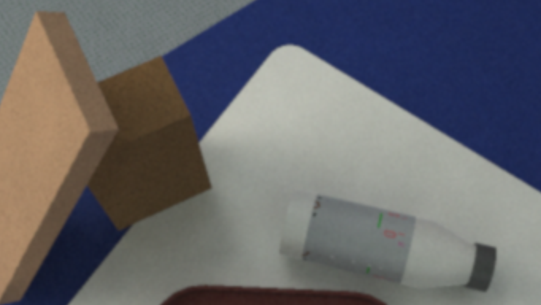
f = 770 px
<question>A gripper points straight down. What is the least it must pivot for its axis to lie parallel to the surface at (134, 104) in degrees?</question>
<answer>About 90°</answer>
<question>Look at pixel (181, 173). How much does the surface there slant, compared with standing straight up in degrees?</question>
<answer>About 0°</answer>
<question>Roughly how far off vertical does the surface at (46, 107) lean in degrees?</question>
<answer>About 34°</answer>
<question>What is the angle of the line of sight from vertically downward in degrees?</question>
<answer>About 24°</answer>
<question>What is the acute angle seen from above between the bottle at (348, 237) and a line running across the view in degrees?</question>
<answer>About 15°</answer>
